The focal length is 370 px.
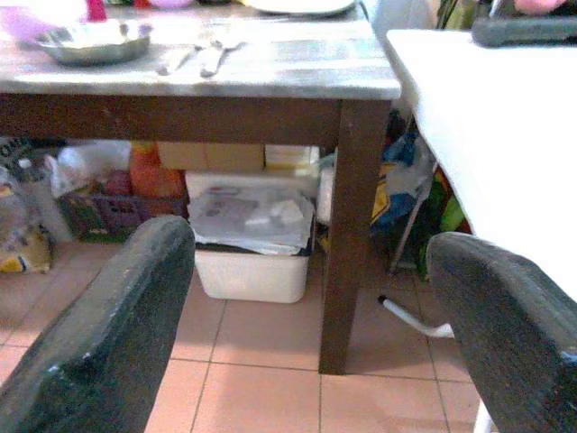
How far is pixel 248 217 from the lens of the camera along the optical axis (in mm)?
935

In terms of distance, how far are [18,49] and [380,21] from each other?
0.831 metres

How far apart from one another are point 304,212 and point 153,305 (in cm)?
88.3

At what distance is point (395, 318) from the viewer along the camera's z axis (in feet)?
3.284

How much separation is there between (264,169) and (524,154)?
0.796m

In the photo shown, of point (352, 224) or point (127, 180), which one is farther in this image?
point (127, 180)

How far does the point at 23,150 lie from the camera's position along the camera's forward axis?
1.130 m

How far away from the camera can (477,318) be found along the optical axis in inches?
3.17

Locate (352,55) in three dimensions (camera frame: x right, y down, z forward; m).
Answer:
(0.083, -0.221, 0.493)

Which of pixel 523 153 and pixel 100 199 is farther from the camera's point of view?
pixel 100 199

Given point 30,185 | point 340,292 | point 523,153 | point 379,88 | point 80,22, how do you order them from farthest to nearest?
point 30,185 > point 340,292 > point 80,22 > point 379,88 > point 523,153

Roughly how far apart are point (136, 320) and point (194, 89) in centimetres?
40.3

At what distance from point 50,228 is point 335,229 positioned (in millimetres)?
1047

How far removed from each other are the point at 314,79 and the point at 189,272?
0.373 m

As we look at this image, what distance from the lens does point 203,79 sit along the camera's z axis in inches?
16.75

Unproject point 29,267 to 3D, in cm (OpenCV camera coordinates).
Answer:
(-81.6, 15.1, 113.6)

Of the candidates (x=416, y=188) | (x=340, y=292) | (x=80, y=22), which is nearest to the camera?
(x=80, y=22)

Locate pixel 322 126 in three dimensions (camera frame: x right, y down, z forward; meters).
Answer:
(0.039, -0.117, 0.467)

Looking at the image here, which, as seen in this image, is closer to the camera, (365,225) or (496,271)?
(496,271)

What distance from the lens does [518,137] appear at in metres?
0.301

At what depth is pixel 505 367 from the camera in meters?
0.071

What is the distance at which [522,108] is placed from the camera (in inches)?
13.76

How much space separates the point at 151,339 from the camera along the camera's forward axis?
0.073 meters
